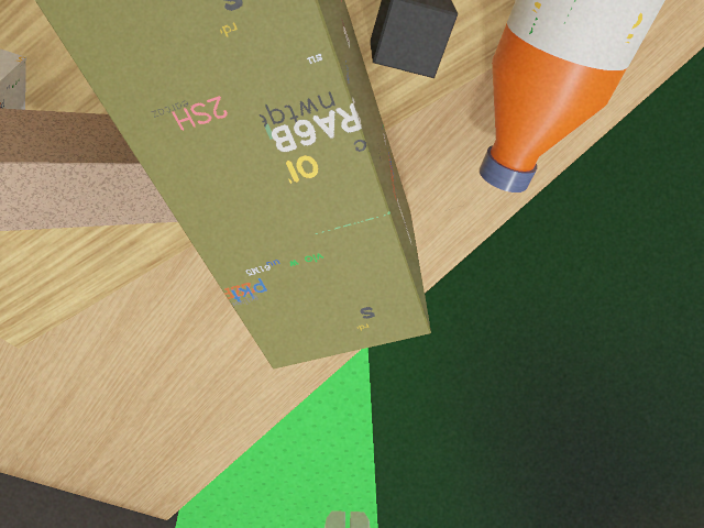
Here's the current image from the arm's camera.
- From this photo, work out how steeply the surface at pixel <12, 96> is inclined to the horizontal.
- roughly 90°
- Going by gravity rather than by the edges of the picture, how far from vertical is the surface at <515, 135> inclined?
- roughly 47°
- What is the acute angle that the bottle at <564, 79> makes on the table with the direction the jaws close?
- roughly 78°
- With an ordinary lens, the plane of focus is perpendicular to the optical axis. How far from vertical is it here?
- roughly 49°
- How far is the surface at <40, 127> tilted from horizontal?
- roughly 90°
